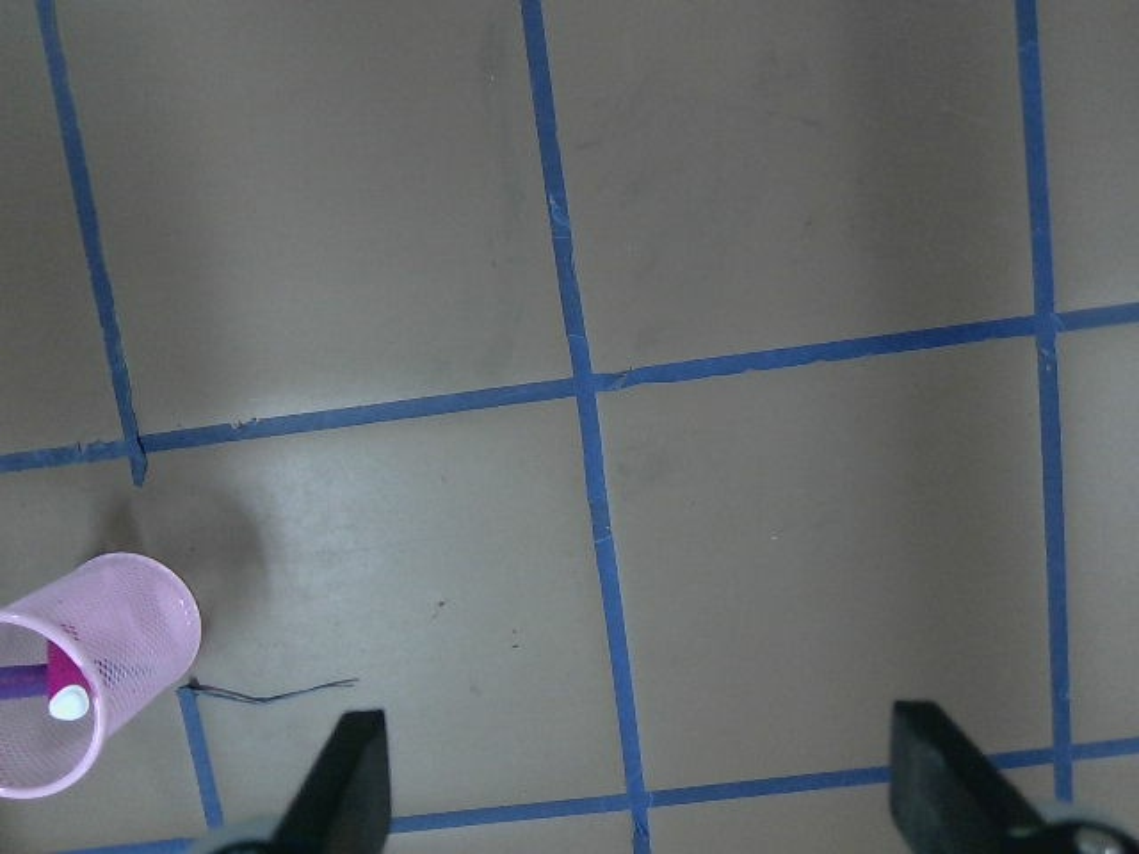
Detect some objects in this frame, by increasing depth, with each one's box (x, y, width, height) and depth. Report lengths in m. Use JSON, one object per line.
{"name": "pink marker", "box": [46, 642, 45, 79], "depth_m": 0.368}
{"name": "pink mesh cup", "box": [0, 553, 201, 246], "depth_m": 0.402}

